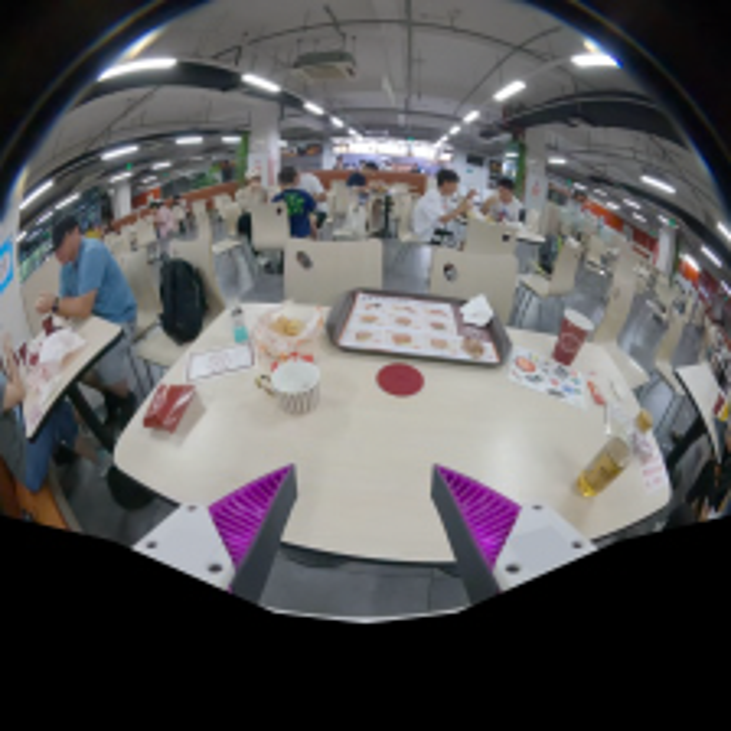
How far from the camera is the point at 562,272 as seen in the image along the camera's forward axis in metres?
1.639

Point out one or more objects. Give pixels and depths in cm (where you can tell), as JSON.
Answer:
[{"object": "table", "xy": [360, 458], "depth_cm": 40.8}, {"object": "round coaster", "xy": [399, 380], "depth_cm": 54.6}, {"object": "likely water cup", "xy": [569, 337]}, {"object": "tray", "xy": [419, 324], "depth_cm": 70.2}]

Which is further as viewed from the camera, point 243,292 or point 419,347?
point 243,292

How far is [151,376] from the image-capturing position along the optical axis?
1.357 metres

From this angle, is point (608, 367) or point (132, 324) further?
point (132, 324)

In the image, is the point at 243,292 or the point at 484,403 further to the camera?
the point at 243,292

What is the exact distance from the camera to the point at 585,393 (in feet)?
1.716

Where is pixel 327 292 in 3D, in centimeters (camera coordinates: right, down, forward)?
(-14.0, -25.5, 98.5)

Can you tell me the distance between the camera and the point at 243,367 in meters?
0.562

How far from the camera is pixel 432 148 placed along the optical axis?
5498mm

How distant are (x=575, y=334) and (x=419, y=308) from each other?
43.0cm

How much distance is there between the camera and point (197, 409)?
0.460m

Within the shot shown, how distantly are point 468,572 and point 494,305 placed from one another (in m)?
1.049

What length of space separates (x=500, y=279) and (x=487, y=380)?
0.572m

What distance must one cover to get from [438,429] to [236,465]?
1.078ft

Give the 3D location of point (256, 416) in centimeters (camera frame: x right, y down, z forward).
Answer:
(-19.2, 9.0, 46.1)

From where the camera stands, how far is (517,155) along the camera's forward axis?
4.442m

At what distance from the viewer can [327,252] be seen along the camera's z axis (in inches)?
36.85
